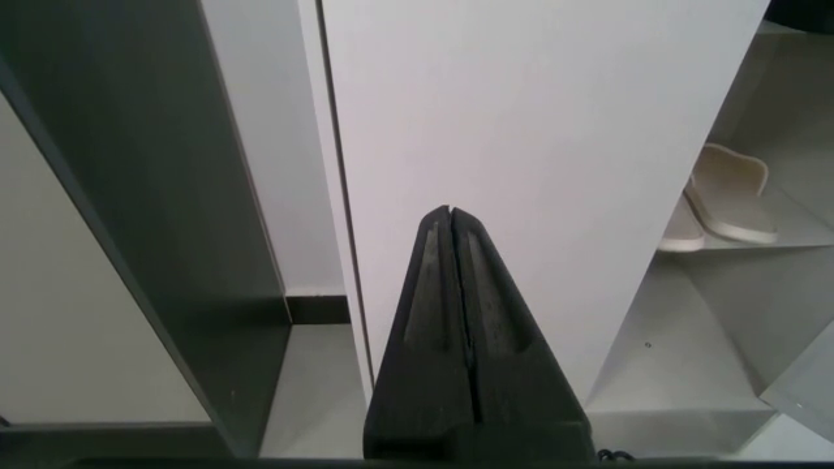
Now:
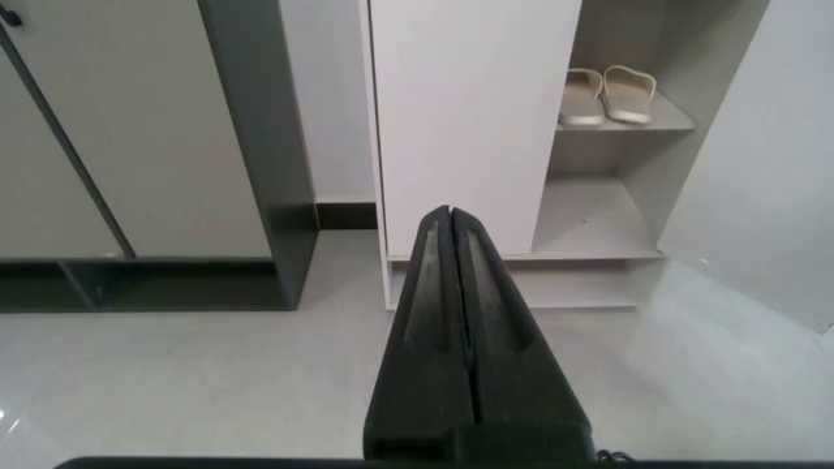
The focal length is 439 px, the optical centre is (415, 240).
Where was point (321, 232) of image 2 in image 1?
[295, 328]
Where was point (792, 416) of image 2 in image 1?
out of view
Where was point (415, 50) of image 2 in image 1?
[413, 170]
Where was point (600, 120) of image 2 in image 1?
[700, 242]
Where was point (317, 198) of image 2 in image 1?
[287, 290]
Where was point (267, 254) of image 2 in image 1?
[203, 418]
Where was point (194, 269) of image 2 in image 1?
hidden
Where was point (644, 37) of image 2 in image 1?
[737, 94]
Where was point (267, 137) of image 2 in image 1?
[194, 260]
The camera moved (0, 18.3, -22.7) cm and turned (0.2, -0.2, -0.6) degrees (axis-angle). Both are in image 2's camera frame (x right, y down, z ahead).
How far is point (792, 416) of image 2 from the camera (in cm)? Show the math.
In image 1: out of view, so can't triangulate
Depth by eye ≈ 70.0 cm
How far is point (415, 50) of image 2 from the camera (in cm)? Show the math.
In image 1: (413, 170)
Lens distortion: small
With the camera's turn undone = (413, 170) rotated by (-0.2, 0.2, 0.6) degrees = (415, 172)
Parallax in y = 172 - 50 = 122 px
Pixels from centre = 172 - 240 = -68 px
Depth = (focal length · move down - pixels from centre · move ahead) / parallax = (439 · 18.3 - (-68) · (-22.7)) / 122 = (8033.7 - 1543.6) / 122 = 6490.1 / 122 = 53.2 cm
